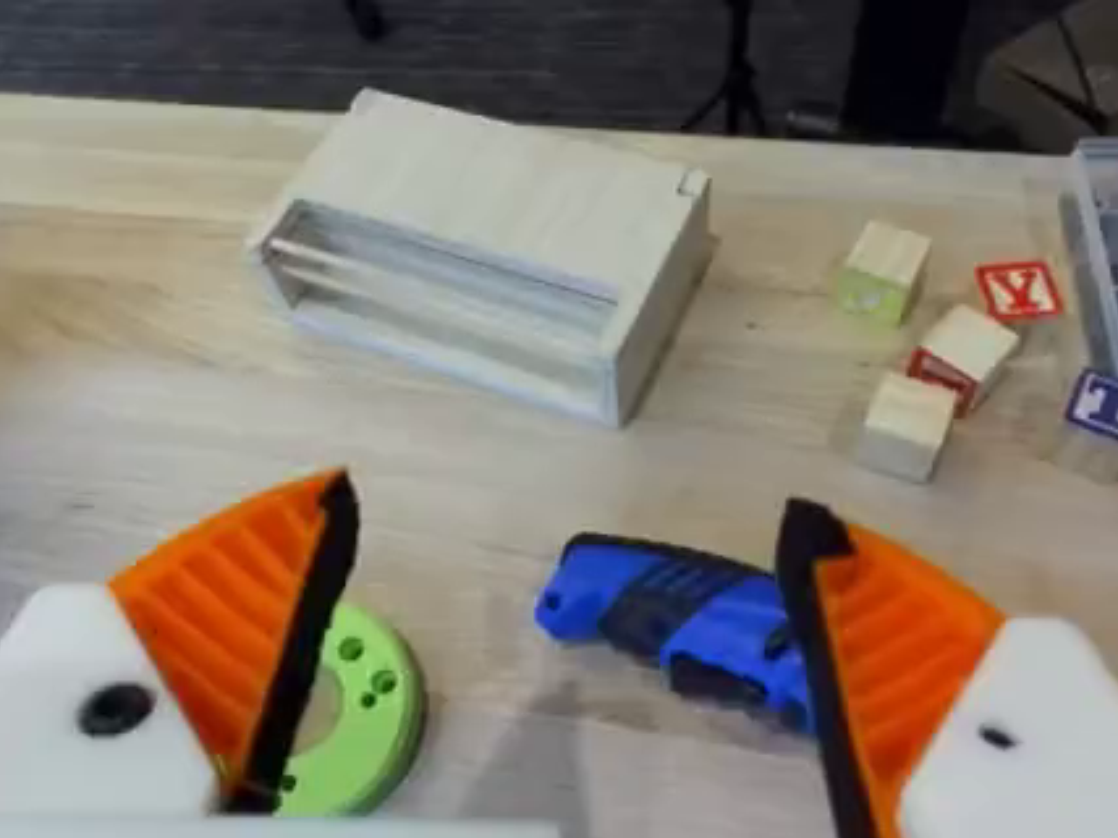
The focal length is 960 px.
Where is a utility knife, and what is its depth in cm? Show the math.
Location: (671, 621)
Opposite edges: (668, 682), (713, 553)
Span in the image = √((713 - 668)² + (682 - 553)²) = 137 px
Actual span ≈ 5.0 cm
Distance = focal length × actual span / span in the image = 960 × 5.0 / 137 = 35.0 cm
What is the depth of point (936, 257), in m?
0.452
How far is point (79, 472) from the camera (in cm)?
44.6
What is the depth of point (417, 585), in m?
0.399
